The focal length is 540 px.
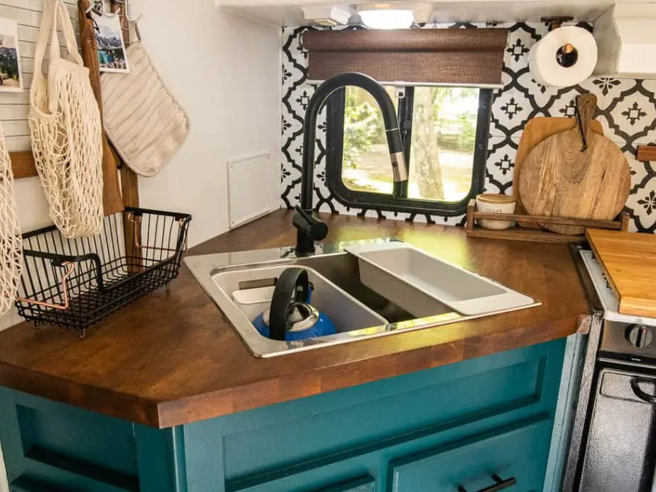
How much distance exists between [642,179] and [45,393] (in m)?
1.80

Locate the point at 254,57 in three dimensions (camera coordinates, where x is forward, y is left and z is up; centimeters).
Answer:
(186, 26, 65)

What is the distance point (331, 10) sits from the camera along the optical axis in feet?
5.27

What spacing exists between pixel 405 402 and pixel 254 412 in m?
0.33

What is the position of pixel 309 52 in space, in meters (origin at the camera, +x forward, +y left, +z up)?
(1.97, 0.07, 0.71)

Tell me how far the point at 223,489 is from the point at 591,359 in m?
0.88

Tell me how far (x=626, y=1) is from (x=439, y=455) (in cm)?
123

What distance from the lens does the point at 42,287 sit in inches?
43.6

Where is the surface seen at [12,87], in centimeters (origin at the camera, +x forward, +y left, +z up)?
(100, 59, 30)

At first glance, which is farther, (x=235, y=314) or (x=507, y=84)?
(x=507, y=84)

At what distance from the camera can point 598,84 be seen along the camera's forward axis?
1758 millimetres

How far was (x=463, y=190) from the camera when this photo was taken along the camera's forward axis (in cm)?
200

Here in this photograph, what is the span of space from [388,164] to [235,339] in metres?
1.20

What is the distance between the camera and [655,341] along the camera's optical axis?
123 centimetres

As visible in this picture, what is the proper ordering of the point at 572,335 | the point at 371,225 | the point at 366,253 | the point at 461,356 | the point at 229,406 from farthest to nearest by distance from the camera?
the point at 371,225, the point at 366,253, the point at 572,335, the point at 461,356, the point at 229,406

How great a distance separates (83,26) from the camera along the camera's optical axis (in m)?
1.13

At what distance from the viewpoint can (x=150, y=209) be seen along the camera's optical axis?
137 cm

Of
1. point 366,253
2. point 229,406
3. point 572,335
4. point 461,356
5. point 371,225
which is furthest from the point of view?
point 371,225

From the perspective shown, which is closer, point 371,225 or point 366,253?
point 366,253

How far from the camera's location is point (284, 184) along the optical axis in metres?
2.18

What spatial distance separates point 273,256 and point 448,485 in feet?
2.45

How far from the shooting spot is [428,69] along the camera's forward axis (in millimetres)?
1848
